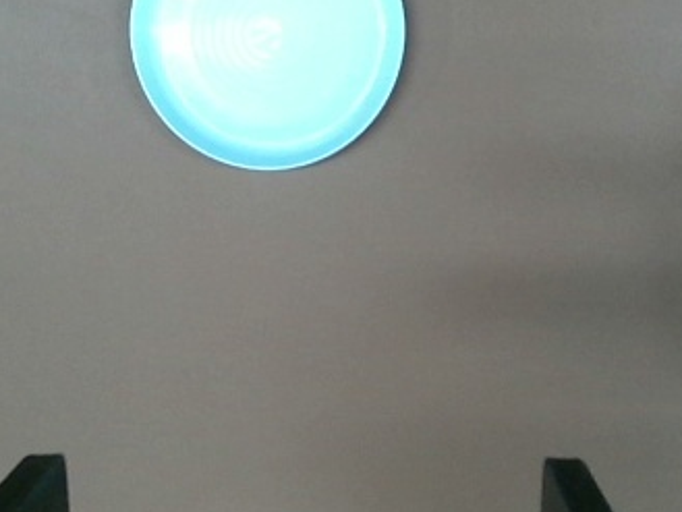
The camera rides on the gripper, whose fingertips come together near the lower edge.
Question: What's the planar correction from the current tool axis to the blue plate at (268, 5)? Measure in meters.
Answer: It's 0.049 m to the left and 0.161 m up.

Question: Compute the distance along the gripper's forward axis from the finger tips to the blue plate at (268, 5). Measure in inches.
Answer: Still 15.7 in.

